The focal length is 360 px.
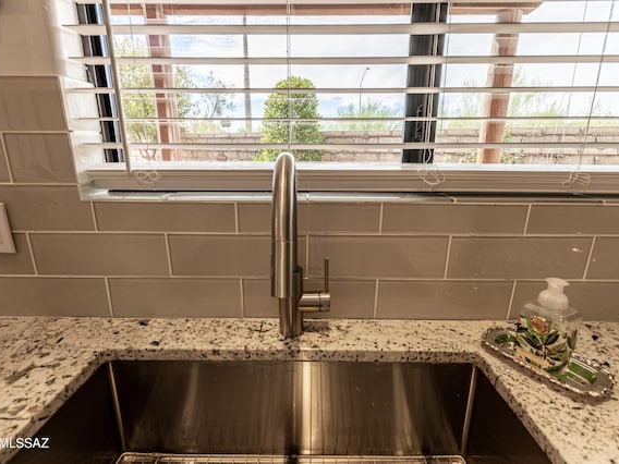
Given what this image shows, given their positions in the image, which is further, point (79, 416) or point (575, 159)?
point (575, 159)

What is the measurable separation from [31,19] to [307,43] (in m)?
0.51

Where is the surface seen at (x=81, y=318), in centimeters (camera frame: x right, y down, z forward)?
(-53, 20, 81)

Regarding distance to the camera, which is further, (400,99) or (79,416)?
(400,99)

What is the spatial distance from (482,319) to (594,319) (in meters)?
0.26

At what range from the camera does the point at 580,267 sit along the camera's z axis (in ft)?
2.61

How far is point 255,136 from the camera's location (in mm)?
779

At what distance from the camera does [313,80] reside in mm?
739

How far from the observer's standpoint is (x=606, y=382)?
24.6 inches

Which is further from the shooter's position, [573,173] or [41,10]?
[573,173]

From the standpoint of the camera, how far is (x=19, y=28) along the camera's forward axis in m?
0.64

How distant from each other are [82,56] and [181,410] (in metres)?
0.77

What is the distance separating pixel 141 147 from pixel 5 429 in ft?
1.76

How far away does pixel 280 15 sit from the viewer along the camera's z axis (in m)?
0.72

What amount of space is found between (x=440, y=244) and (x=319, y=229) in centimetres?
26

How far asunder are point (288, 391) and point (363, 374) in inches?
6.3

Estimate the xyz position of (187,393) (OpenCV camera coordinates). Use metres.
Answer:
(-0.26, 0.34, 0.75)

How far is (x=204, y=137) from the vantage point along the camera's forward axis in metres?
0.78

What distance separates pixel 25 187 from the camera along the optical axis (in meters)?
0.73

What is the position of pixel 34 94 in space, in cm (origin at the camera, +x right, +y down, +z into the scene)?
(-53, -26, 67)

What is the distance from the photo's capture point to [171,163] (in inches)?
31.2
